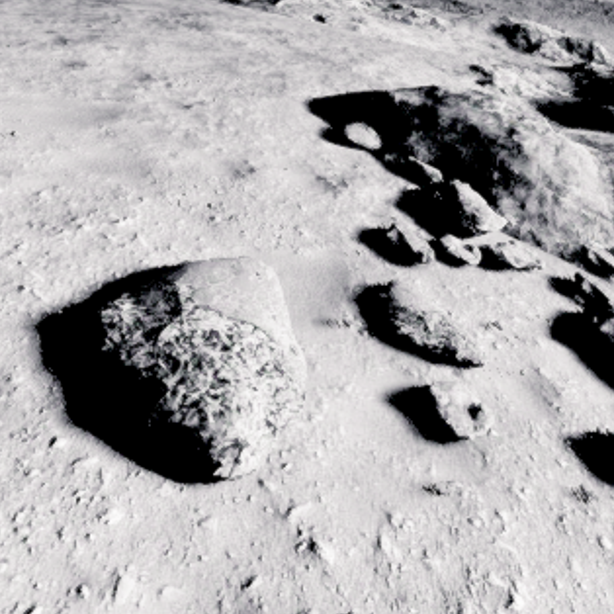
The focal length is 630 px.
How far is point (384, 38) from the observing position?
26.0 metres

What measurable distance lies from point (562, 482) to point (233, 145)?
5547 mm

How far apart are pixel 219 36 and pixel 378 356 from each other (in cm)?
1274

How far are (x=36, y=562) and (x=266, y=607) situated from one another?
3.46 feet

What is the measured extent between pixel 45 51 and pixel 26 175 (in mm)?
4965

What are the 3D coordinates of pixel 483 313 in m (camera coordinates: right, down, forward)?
(1.75, 0.04, 6.09)

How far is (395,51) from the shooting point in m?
22.1

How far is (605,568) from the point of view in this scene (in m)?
3.95

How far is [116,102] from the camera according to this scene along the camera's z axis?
8.41 m

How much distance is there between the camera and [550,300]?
6.80 metres

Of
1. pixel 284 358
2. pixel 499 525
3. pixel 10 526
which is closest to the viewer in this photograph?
pixel 10 526

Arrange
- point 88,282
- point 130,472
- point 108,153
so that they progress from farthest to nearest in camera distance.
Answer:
point 108,153
point 88,282
point 130,472

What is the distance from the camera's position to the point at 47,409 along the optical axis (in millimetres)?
3843

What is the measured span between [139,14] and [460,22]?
24.2 m

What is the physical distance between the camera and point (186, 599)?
3.16 meters

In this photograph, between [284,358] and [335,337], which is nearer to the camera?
[284,358]

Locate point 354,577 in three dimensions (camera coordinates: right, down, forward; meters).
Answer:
(0.27, 1.34, 3.46)

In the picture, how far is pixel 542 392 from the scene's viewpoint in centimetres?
528

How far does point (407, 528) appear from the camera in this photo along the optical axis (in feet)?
12.4

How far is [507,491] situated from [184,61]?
9907mm

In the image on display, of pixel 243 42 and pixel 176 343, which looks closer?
pixel 176 343

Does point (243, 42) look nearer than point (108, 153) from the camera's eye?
No

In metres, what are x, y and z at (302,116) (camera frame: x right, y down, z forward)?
(-0.07, -3.17, 9.98)
